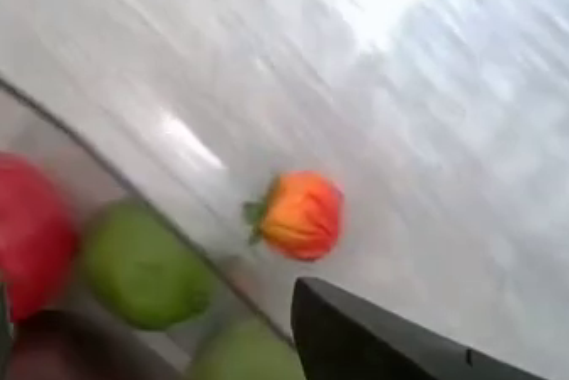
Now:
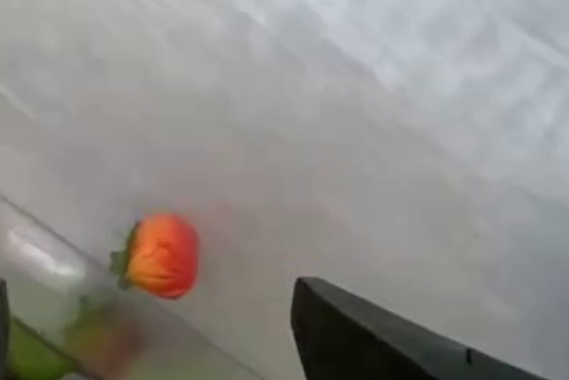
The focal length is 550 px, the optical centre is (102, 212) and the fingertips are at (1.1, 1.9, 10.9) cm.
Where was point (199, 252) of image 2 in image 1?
[343, 216]
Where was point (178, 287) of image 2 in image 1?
[318, 247]
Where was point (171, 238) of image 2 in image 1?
[320, 192]
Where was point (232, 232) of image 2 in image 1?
[378, 206]
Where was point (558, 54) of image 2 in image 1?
out of view
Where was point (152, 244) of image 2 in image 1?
[301, 193]
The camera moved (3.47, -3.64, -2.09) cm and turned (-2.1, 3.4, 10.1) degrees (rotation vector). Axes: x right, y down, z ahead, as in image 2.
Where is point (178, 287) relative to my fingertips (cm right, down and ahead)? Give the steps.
In image 1: (318, 247)
Lens distortion: small
With the camera's turn undone = (318, 247) rotated by (2.1, -3.4, -10.1) degrees = (282, 192)
Parallax in x = 282 - 178 = 104 px
Pixels from centre = 282 - 102 = 180 px
Depth = (focal length * move right - pixels from centre * move ahead) / parallax = (550 * 3.47 - 180 * (-2.09)) / 104 = (1908.5 - (-376.2)) / 104 = 2284.7 / 104 = 22.0 cm
Right of the camera = (x - centre x) * depth / focal length = (178 - 102) * 22.0 / 550 = 3.0 cm
Down from the camera = (y - centre y) * depth / focal length = (287 - 212) * 22.0 / 550 = 3.0 cm
Offset = (right, down, depth) - fingertips = (3.0, 3.0, 22.0) - (1.1, 1.9, 10.9) = (1.9, 1.1, 11.1) cm
Between the fingers? no
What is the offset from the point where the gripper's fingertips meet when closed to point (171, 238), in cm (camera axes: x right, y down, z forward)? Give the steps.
In image 1: (320, 192)
Lens distortion: small
With the camera's turn undone = (320, 192) rotated by (2.1, -3.4, -10.1) degrees = (275, 138)
Parallax in x = 275 - 171 = 104 px
Pixels from centre = 275 - 102 = 173 px
Depth = (focal length * move right - pixels from centre * move ahead) / parallax = (550 * 3.47 - 173 * (-2.09)) / 104 = (1908.5 - (-361.57)) / 104 = 2270.07 / 104 = 21.8 cm
Right of the camera = (x - centre x) * depth / focal length = (171 - 102) * 21.8 / 550 = 2.7 cm
Down from the camera = (y - centre y) * depth / focal length = (238 - 212) * 21.8 / 550 = 1.0 cm
Offset = (right, down, depth) - fingertips = (2.7, 1.0, 21.8) - (1.1, 1.9, 10.9) = (1.6, -0.9, 10.9) cm
Between the fingers? no
